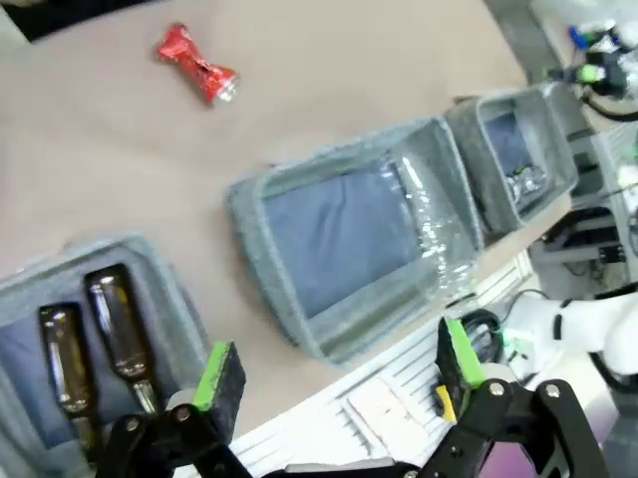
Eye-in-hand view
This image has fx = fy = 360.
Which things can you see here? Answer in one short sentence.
There are three grey bins, two brown bottles, a crumpled red item, some clear plastic and black gripper fingers with green strips.
Tell me the distance between the camera and the spot at 525,181. Tell me briefly.
The camera is 59.6 centimetres from the spot at 525,181.
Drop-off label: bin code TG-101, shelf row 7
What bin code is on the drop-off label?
Bin code TG-101
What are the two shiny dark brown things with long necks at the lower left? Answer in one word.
Bottles
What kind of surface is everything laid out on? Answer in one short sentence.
Things are laid out on a plain tan tabletop.
